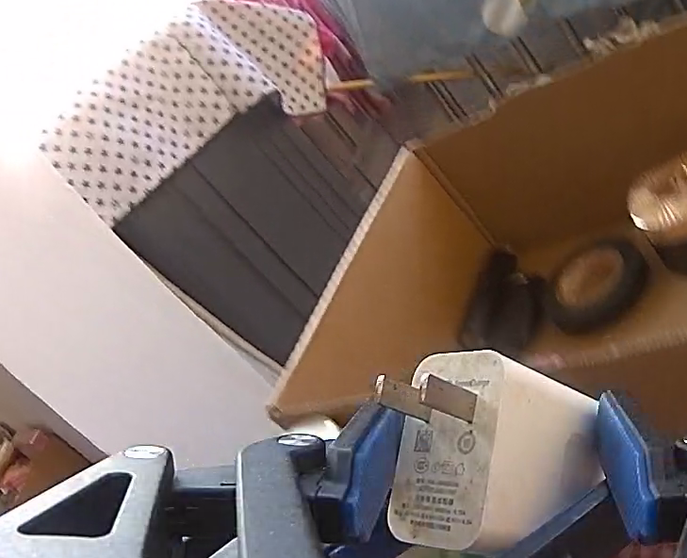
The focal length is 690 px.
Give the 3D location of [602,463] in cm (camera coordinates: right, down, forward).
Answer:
(4.6, 3.4, 12.0)

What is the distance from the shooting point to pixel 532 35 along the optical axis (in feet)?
5.386

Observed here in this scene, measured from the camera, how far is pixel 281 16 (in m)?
1.383

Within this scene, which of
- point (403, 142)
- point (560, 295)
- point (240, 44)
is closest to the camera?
point (560, 295)

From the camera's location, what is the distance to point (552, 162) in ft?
1.321

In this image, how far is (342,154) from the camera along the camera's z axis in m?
1.987

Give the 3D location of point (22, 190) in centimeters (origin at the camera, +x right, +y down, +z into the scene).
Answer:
(-47.1, -11.8, 94.1)

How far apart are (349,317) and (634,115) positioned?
0.624ft

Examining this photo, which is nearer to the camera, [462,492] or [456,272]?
[462,492]

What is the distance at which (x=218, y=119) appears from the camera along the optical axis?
1240 millimetres

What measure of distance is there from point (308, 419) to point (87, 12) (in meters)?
1.807

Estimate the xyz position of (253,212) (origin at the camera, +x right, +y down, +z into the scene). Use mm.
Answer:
(-169, -120, 1299)

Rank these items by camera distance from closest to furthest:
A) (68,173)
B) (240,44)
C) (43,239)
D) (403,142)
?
(43,239)
(68,173)
(240,44)
(403,142)

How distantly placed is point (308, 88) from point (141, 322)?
0.625 m

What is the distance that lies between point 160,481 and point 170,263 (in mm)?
1125

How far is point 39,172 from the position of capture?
966 millimetres

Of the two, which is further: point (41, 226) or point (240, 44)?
point (240, 44)

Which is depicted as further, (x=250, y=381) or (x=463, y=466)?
(x=250, y=381)

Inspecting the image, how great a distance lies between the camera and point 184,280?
1196 mm

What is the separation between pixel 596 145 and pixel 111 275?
2.659ft

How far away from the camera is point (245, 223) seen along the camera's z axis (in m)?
1.285

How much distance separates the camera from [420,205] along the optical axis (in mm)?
427

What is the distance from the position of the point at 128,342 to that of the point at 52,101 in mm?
412
